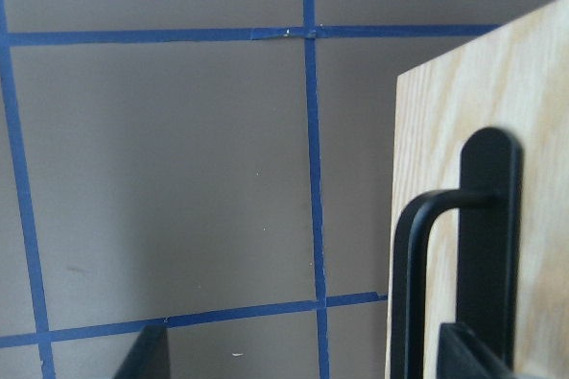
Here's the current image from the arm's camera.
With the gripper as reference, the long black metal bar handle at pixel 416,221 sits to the right.
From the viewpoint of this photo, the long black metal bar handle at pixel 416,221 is 14.6cm away.
